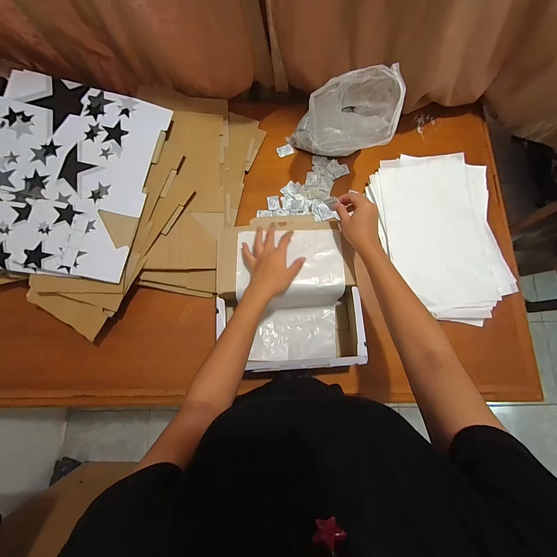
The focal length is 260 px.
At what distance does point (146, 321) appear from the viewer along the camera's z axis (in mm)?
595

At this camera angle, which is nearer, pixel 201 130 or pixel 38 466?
pixel 201 130

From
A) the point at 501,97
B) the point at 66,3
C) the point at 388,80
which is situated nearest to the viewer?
the point at 388,80

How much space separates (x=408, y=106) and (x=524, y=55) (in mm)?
225

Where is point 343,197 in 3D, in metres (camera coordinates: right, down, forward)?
(0.126, -0.158, 0.499)

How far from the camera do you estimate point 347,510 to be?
39.2cm

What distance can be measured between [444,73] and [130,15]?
2.110ft

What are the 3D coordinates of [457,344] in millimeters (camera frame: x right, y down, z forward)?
(416, 154, 598)

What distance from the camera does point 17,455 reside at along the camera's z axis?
4.214 ft

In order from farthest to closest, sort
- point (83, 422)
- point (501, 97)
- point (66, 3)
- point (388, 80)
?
1. point (83, 422)
2. point (501, 97)
3. point (66, 3)
4. point (388, 80)

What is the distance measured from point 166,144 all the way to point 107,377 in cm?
53.9

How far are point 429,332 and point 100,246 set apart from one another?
62.5 cm

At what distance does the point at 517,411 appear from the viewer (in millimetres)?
1289

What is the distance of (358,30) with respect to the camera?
51.5cm

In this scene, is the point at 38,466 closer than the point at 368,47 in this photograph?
No

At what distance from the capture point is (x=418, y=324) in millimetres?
382

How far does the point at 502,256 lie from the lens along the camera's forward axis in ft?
1.998

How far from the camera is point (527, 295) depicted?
4.779ft

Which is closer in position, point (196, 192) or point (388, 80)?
point (388, 80)

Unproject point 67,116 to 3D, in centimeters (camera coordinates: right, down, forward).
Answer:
(-47.1, -36.3, 57.6)

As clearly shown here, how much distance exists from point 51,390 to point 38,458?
130.7 cm

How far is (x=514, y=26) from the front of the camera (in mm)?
519

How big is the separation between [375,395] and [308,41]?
770 mm
